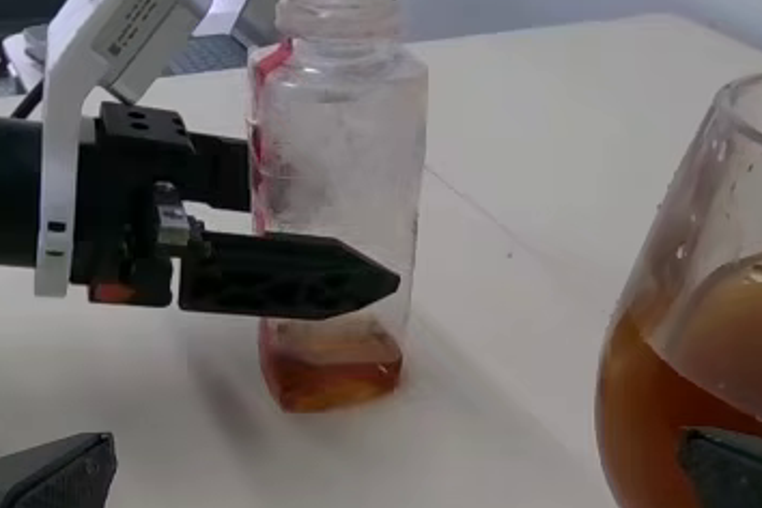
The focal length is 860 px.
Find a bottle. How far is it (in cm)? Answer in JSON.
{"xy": [336, 97], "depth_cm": 27.3}
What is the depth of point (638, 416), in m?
0.158
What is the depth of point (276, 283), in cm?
28.9
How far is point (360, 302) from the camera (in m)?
0.305
